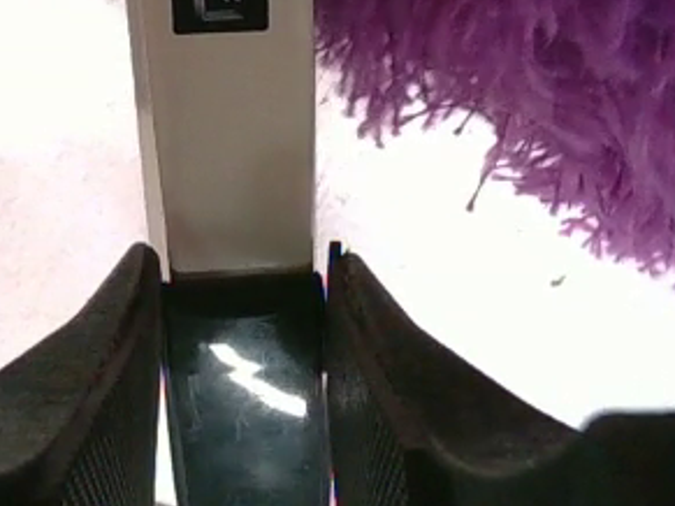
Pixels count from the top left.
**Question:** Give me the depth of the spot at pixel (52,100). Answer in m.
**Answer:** 0.186 m.

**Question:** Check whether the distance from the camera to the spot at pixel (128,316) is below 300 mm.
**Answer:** Yes.

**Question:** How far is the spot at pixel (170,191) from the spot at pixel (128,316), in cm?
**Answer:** 2.3 cm.

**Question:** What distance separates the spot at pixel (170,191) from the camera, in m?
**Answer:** 0.137 m.

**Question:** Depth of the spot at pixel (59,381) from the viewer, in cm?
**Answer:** 9.0 cm.

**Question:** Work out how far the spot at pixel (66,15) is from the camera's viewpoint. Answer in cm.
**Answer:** 17.5 cm.

